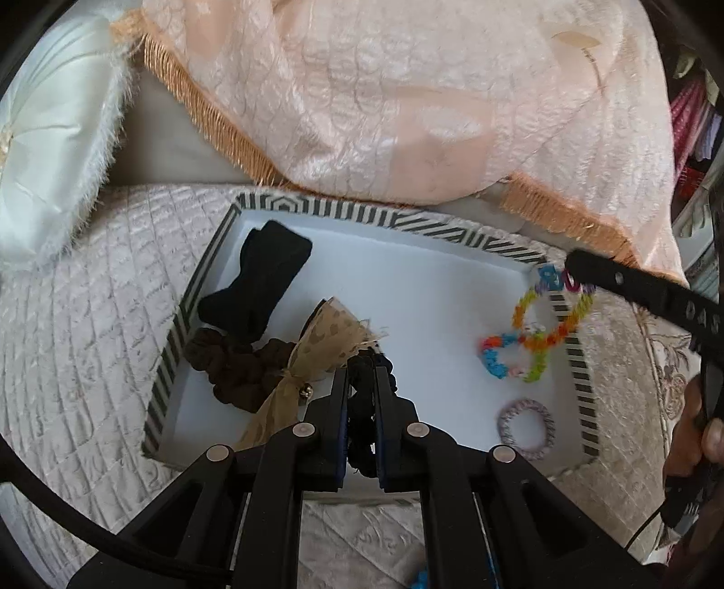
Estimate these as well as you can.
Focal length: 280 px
Question: Estimate the true distance between the spot at (180, 363) and the peach fringed throw at pixel (407, 91). A rough figure will do.
Answer: 12 inches

Question: what depth is the tray at pixel (343, 212) at
A rough figure will do.
Answer: 10 inches

Question: Depth to the brown scrunchie at pixel (235, 367), please. A rough figure will do.
Answer: 6 inches

Question: How far is it from the spot at (400, 368) over to the black bow at pixel (257, 285)? A rough figure will do.
Answer: 5 inches

Question: Tell me the distance from the viewpoint to the spot at (167, 110). A rough figure will do.
Answer: 9 inches

Question: How far is the tan spotted bow at pixel (326, 344) located from the tray at pixel (343, 212)? A rough figure will do.
Answer: 5 inches

